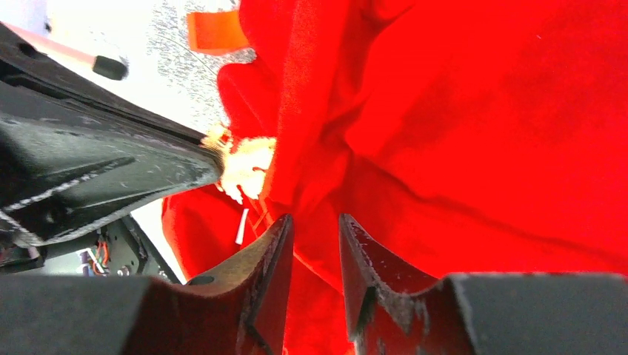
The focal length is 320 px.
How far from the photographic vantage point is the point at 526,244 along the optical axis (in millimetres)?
149

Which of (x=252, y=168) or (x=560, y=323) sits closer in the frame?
(x=560, y=323)

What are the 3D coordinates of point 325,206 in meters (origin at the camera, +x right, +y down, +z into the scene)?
(0.005, 0.014, 0.178)

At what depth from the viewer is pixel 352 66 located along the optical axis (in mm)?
172

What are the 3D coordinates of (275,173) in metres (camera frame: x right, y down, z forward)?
(-0.019, -0.004, 0.146)

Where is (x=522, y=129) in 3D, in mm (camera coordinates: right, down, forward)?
(94, -24, 145)

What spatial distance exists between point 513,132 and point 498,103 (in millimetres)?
15

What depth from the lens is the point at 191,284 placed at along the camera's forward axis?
0.070 m

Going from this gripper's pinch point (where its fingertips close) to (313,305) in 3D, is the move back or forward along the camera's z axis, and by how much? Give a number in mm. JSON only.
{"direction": "forward", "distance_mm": 27}

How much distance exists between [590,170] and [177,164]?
6.93 inches

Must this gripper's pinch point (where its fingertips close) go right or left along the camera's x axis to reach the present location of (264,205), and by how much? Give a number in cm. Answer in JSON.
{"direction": "left", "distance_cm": 2.4}

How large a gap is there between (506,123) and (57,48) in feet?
1.195

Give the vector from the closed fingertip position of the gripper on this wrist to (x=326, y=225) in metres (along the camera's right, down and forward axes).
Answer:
(0.006, 0.006, 0.026)

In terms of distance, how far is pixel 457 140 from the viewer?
0.528 ft

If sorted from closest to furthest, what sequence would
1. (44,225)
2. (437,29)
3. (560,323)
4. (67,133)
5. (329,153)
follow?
(560,323)
(67,133)
(44,225)
(437,29)
(329,153)

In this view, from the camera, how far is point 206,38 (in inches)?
8.86

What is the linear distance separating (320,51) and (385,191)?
88 mm

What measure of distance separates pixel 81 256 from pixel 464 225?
1.671 feet

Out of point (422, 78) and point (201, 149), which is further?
point (422, 78)

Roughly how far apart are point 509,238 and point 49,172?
0.205 m

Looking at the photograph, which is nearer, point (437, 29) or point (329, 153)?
point (437, 29)

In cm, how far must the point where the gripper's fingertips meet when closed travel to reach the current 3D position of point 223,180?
4.8

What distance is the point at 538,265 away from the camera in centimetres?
14.6

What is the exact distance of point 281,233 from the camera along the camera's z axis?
0.375ft

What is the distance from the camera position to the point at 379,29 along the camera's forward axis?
0.170 metres

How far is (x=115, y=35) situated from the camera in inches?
12.78

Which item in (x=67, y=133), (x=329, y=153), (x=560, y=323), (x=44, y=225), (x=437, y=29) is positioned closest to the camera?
(x=560, y=323)
